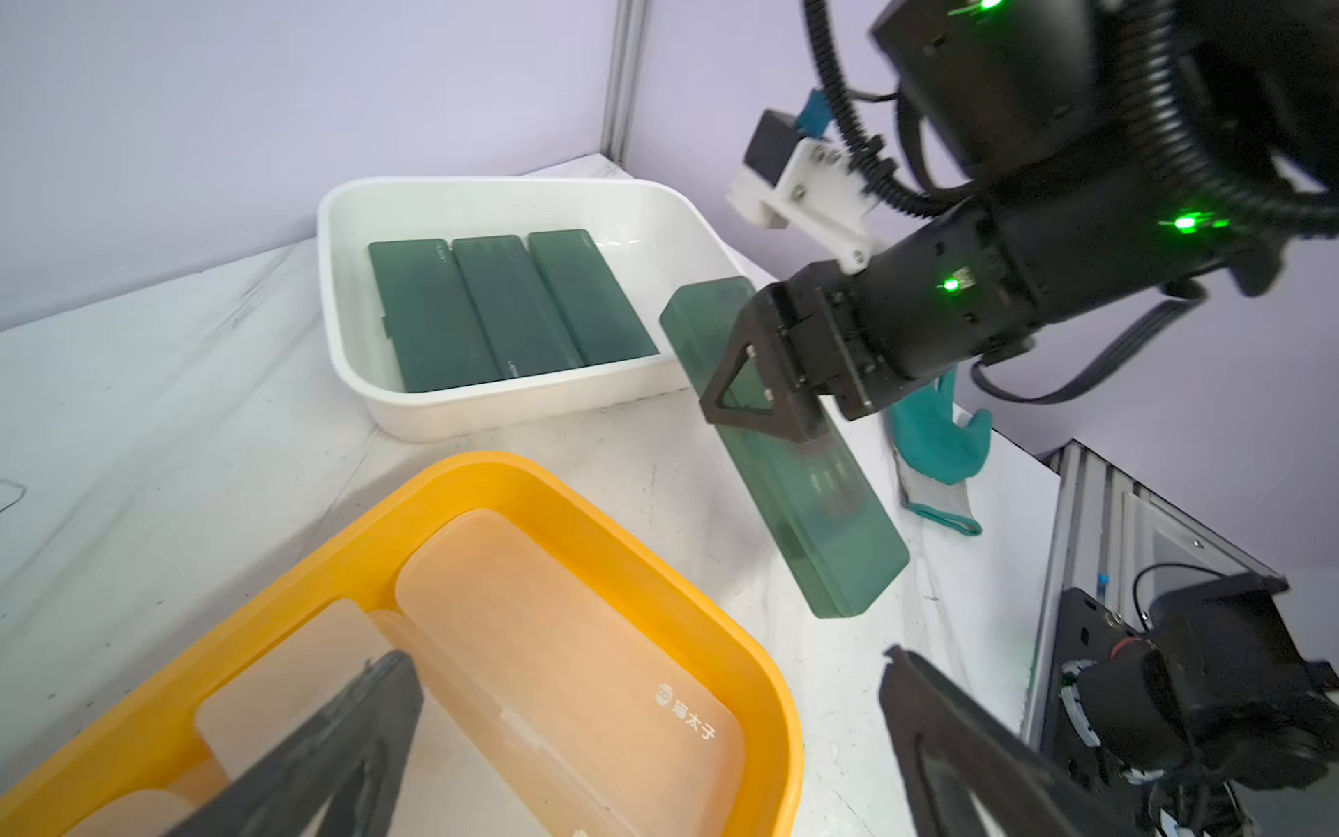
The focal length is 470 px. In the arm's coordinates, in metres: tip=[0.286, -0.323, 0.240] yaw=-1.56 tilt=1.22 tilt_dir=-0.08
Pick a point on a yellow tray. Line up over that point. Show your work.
Yellow tray: pixel (141, 745)
Going straight down, the gripper lands at: (571, 790)
Offset right in the picture ≈ -0.176 m
Offset up in the picture ≈ 0.009 m
Picture right, in the arm's axes = (cos(yaw), sin(yaw)) = (cos(-1.56), sin(-1.56)) = (0.011, -1.000)
Picture up, in the arm's axes = (-sin(yaw), cos(yaw)) = (1.000, 0.011)
Move = offset right · picture right + offset up · picture up = -0.176 · (0.011, -1.000) + 0.009 · (1.000, 0.011) = (0.007, 0.176) m
Target = tip + move = (0.286, -0.323) + (0.007, 0.176) = (0.293, -0.147) m
Length of the move = √(0.007² + 0.176²) = 0.176 m
Already lined up (within 0.02 m)? 0.176 ≥ 0.02, so no
